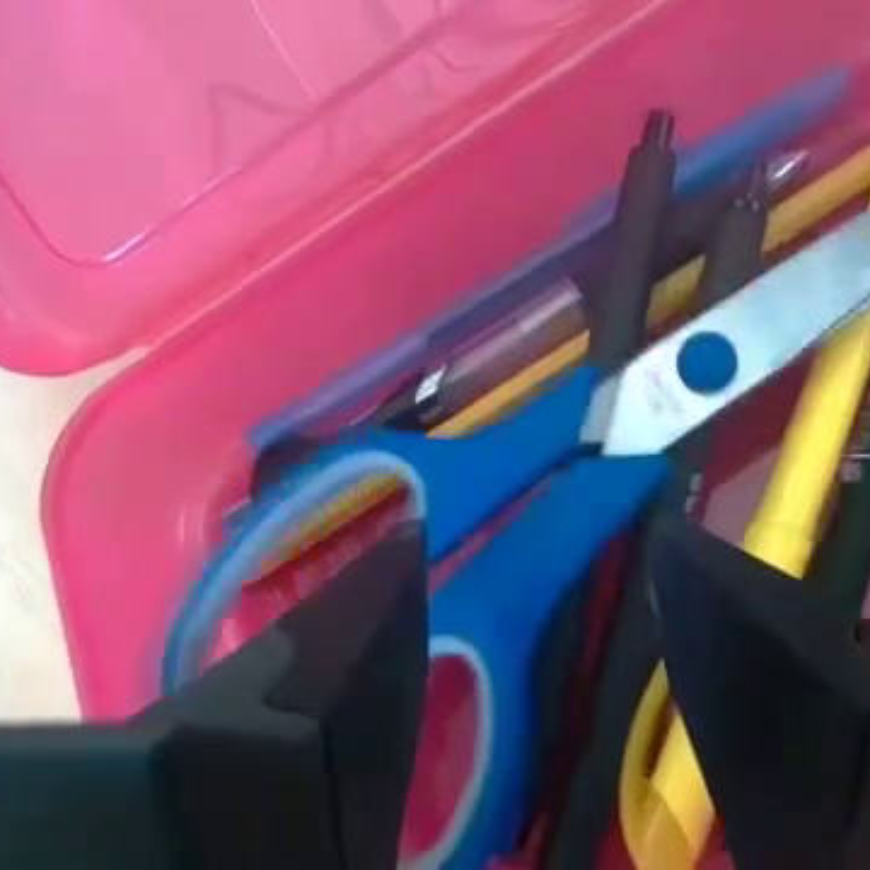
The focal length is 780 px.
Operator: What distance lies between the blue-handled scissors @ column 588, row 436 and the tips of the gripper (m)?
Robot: 0.03
